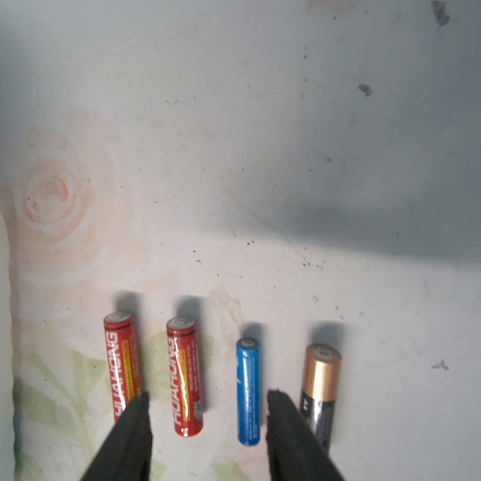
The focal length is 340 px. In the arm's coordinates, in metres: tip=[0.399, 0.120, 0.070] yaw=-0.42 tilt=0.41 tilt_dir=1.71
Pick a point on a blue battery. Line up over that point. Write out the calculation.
Blue battery: at (247, 347)
Going straight down, the gripper lands at: (226, 317)
Error right in the image ≈ 0.009 m
Error up in the image ≈ -0.009 m
Image right, in the arm's axes = (cos(yaw), sin(yaw)) = (cos(-0.42), sin(-0.42)) = (0.913, -0.408)
Image up, in the arm's axes = (-sin(yaw), cos(yaw)) = (0.408, 0.913)
Move = error right · image right + error up · image up = 0.009 · (0.913, -0.408) + (-0.009) · (0.408, 0.913) = (0.005, -0.012) m
New position = tip + move = (0.399, 0.120) + (0.005, -0.012) = (0.404, 0.108) m
Length of the move = √(0.005² + (-0.012)²) = 0.013 m
Already lined up (within 0.02 m)? 0.013 < 0.02, so yes
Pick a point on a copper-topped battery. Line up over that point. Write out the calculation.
Copper-topped battery: at (323, 360)
Going straight down, the gripper lands at: (226, 317)
Error right in the image ≈ 0.040 m
Error up in the image ≈ -0.008 m
Image right, in the arm's axes = (cos(yaw), sin(yaw)) = (cos(-0.42), sin(-0.42)) = (0.913, -0.408)
Image up, in the arm's axes = (-sin(yaw), cos(yaw)) = (0.408, 0.913)
Move = error right · image right + error up · image up = 0.040 · (0.913, -0.408) + (-0.008) · (0.408, 0.913) = (0.033, -0.024) m
New position = tip + move = (0.399, 0.120) + (0.033, -0.024) = (0.432, 0.096) m
Length of the move = √(0.033² + (-0.024)²) = 0.041 m
Already lined up (within 0.02 m)? 0.041 ≥ 0.02, so no
